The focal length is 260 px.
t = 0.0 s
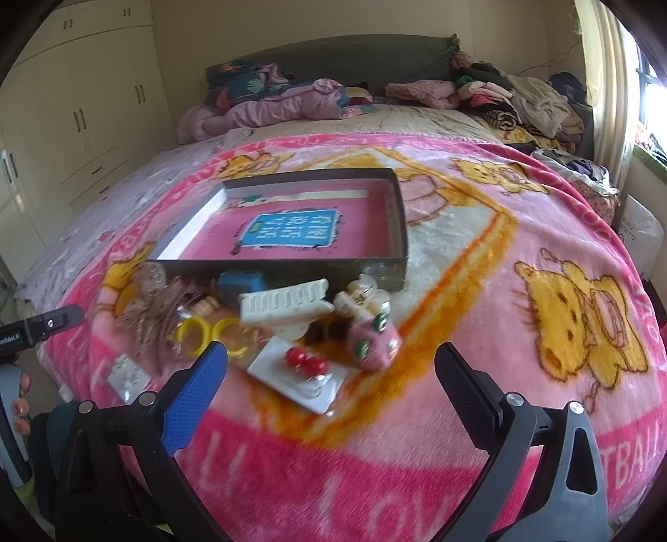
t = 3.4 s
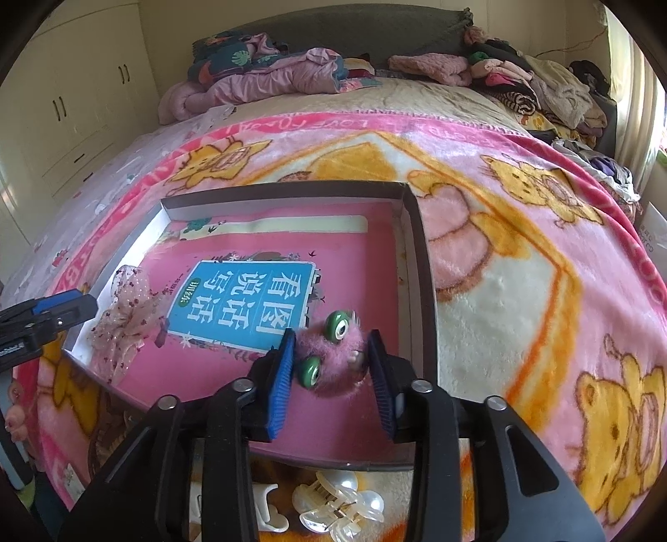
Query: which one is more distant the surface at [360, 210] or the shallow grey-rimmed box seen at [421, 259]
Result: The surface at [360, 210]
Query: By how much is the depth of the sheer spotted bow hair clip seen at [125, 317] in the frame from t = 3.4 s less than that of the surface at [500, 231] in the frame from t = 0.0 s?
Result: 11.7 cm
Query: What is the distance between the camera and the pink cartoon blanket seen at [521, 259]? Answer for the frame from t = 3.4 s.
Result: 19.5 cm
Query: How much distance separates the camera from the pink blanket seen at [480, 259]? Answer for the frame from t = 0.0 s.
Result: 24.6 cm
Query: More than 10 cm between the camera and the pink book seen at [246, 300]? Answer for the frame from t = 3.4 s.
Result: Yes
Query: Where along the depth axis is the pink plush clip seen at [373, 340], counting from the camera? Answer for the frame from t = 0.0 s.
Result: 17.3 cm
